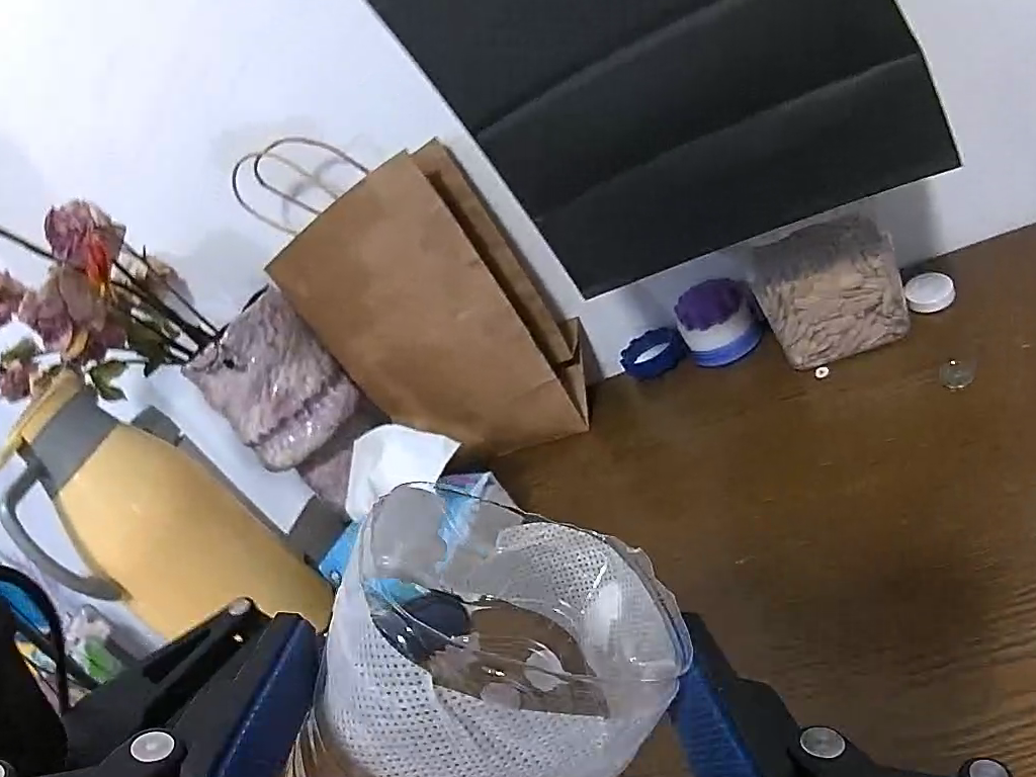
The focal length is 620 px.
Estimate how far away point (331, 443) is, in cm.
59.1
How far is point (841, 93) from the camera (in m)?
0.231
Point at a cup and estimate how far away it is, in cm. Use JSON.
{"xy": [485, 711], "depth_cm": 8.5}
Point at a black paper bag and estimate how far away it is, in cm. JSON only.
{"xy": [626, 4], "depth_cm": 24.5}
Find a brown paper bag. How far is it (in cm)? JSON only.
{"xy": [435, 309], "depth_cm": 48.8}
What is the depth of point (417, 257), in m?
0.465
